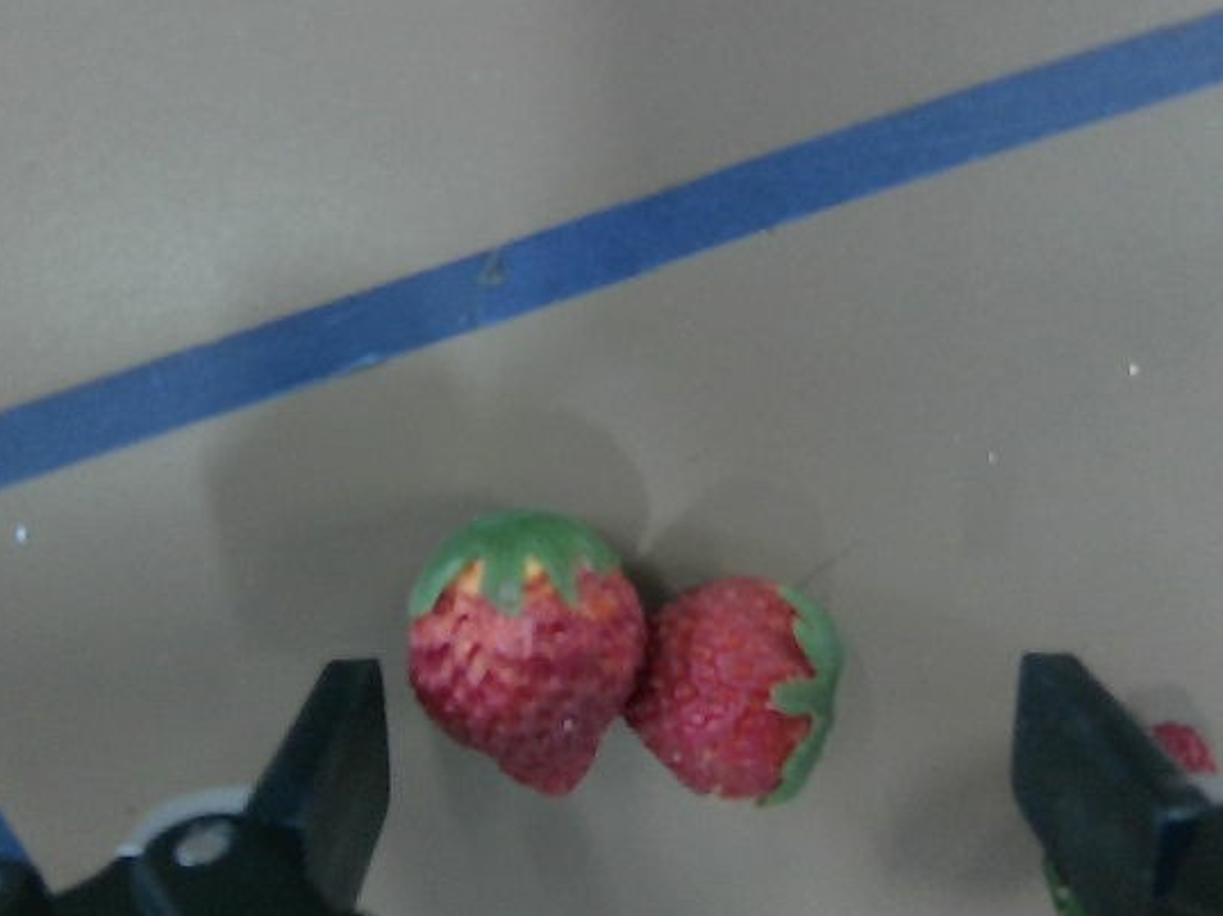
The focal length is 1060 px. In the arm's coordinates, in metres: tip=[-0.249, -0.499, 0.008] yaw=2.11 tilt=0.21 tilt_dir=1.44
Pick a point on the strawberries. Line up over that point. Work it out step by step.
Strawberries: pixel (526, 648)
Spot straight below the gripper: (699, 684)
Gap right in the picture ~ -0.026 m
Gap up in the picture ~ 0.019 m
Picture right, in the arm's axes = (cos(yaw), sin(yaw)) = (cos(2.11), sin(2.11)) = (-0.513, 0.858)
Picture up, in the arm's axes = (-sin(yaw), cos(yaw)) = (-0.858, -0.513)
Move = gap right * picture right + gap up * picture up = -0.026 * (-0.513, 0.858) + 0.019 * (-0.858, -0.513) = (-0.003, -0.032) m
Target = tip + move = (-0.249, -0.499) + (-0.003, -0.032) = (-0.252, -0.531) m
Distance to move = sqrt((-0.003)**2 + (-0.032)**2) = 0.032 m
Lined up to begin with (within 0.02 m)? 0.032 >= 0.02, so no
